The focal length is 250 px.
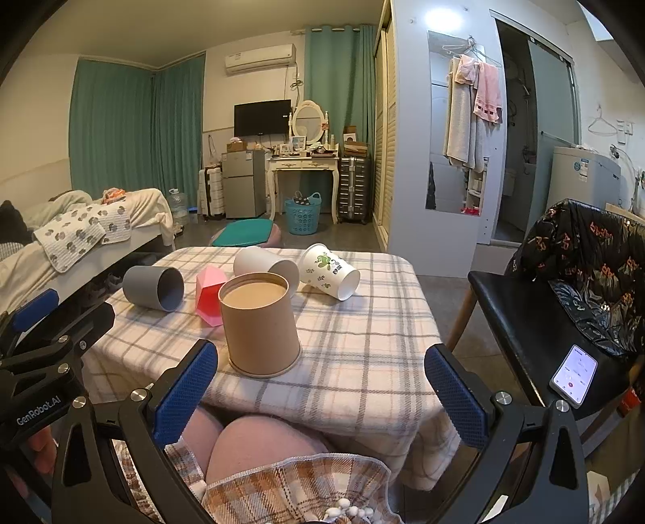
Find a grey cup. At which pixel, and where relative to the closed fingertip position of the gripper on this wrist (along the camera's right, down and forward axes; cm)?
(153, 288), offset (-25.2, -1.1, 18.1)

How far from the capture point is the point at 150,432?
4.7 centimetres

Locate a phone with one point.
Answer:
(573, 375)

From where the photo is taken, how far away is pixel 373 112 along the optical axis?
2374 millimetres

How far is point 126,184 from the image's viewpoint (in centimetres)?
243.0

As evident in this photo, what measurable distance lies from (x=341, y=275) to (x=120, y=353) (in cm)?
34.4

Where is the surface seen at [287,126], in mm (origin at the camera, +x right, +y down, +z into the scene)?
(-406, -1707, 2567)

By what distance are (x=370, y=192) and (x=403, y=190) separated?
1266mm

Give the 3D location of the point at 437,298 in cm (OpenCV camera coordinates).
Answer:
(65.8, 15.6, 130.5)

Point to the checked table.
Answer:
(363, 343)

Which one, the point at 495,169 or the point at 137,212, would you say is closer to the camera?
the point at 495,169

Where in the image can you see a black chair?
(536, 323)

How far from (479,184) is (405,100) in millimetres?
676

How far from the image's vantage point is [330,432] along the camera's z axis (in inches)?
8.52

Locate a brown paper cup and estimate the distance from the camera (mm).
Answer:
(262,327), 224 mm

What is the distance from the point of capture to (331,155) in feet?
7.680

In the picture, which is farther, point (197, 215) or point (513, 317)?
point (197, 215)

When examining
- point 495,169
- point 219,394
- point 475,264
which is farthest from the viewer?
point 475,264

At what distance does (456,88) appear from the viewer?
3.201ft

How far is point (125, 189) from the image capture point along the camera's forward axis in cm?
244.2

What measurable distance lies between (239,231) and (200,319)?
57.7cm

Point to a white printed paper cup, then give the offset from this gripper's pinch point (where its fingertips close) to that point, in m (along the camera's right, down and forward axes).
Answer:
[329,272], offset (0.009, -0.035, 0.237)

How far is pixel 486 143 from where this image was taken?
108.9 cm
